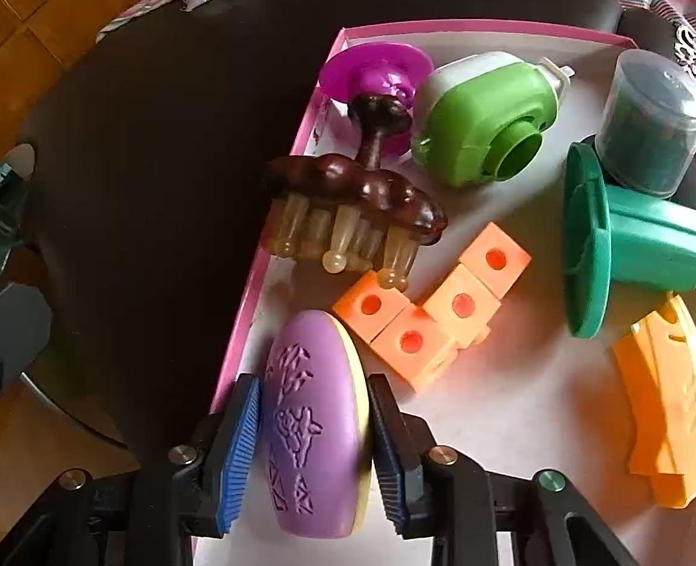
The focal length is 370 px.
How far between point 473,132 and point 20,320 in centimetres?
14.9

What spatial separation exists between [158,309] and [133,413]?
5.9 centimetres

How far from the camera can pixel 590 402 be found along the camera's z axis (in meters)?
0.11

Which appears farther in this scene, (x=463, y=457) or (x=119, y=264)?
(x=119, y=264)

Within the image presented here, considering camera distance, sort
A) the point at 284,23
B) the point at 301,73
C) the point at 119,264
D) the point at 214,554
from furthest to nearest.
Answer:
the point at 284,23
the point at 301,73
the point at 119,264
the point at 214,554

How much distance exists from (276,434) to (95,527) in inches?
2.27

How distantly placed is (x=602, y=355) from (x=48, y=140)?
613 mm

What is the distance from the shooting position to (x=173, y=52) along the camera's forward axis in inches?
13.48

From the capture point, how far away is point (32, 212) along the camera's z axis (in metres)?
0.29

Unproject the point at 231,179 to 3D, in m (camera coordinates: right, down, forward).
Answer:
(-0.069, -0.063, 0.211)

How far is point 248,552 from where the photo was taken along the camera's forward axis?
0.378ft

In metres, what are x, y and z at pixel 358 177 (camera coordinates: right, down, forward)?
(0.003, -0.029, 0.101)

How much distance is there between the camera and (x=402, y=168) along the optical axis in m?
0.17

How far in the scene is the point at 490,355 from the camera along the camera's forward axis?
0.13m

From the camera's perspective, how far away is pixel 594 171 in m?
0.11

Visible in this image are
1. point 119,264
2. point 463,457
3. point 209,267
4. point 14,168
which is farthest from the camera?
point 14,168

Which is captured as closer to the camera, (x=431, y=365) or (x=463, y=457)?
(x=463, y=457)

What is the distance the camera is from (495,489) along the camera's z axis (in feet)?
0.24

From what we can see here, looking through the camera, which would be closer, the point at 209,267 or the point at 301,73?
the point at 209,267

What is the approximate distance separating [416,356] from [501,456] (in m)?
0.05

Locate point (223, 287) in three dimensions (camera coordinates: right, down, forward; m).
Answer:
(-0.062, 0.002, 0.179)

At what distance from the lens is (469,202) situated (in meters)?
0.16

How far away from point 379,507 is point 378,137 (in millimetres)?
132
